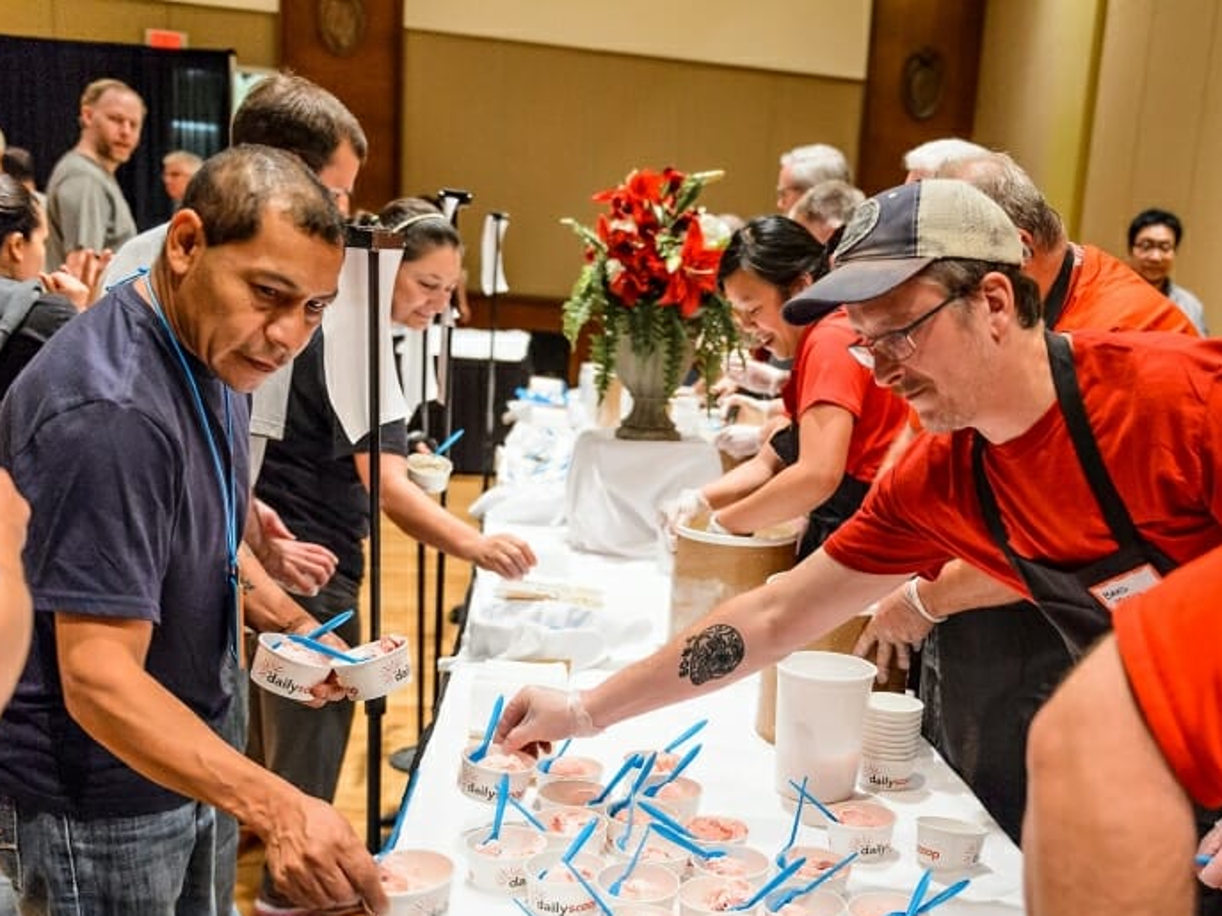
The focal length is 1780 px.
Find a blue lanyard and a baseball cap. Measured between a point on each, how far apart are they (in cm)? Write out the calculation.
Blue lanyard: pixel (212, 445), depth ≈ 199.2 cm
Baseball cap: pixel (908, 242), depth ≈ 194.4 cm
Difference in the image plane ≈ 80.8 cm
Depth difference = 199.2 − 194.4 = 4.8 cm
Total distance = √(difference in the image plane² + depth difference²) = √(80.8² + 4.8²) = 80.9 cm
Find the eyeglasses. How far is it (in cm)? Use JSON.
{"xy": [893, 338], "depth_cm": 199.4}
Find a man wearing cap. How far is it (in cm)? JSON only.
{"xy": [998, 458], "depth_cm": 207.3}
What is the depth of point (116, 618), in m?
1.810
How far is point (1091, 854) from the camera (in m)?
1.305
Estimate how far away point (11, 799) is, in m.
2.001
